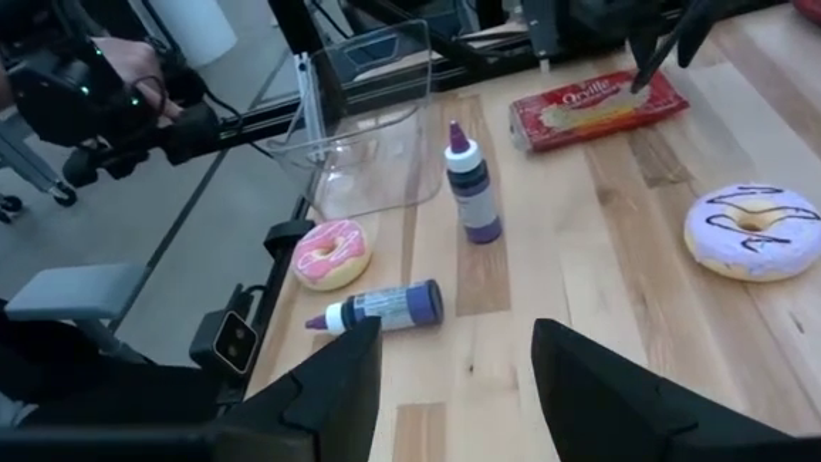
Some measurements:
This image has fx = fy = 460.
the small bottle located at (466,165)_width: 3.2 centimeters.
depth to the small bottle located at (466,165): 37.5 centimeters.
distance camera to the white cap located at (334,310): 38.8 centimeters.
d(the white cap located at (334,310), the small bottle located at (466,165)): 16.3 centimeters.
